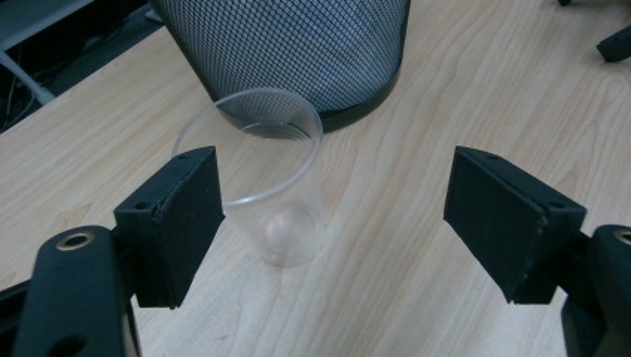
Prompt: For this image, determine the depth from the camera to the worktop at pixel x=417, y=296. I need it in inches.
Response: 7.3

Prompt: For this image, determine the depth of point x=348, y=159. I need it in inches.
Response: 9.8

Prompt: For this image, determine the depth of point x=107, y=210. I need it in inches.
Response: 10.1

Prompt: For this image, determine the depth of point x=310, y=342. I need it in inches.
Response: 7.1

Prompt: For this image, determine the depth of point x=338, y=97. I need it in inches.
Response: 10.0

